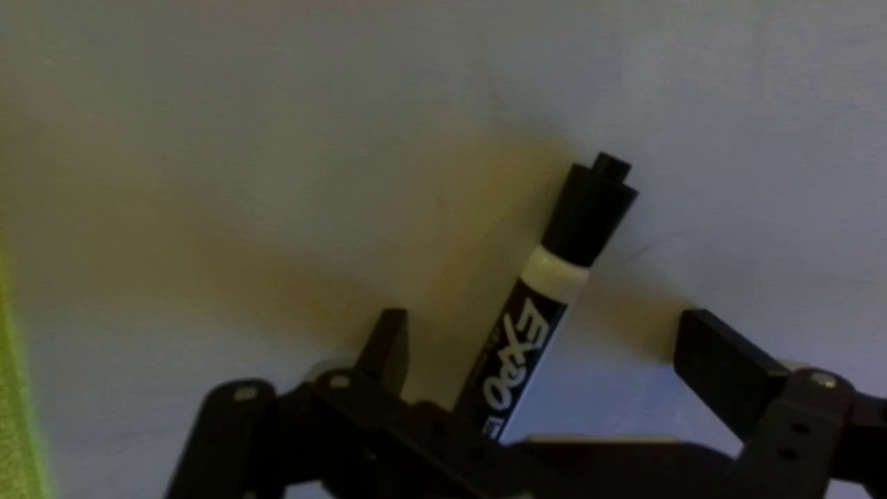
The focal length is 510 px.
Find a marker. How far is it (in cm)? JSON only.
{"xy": [596, 199], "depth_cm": 12.8}
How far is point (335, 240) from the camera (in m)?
0.144
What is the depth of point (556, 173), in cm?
13.8
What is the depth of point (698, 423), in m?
0.165
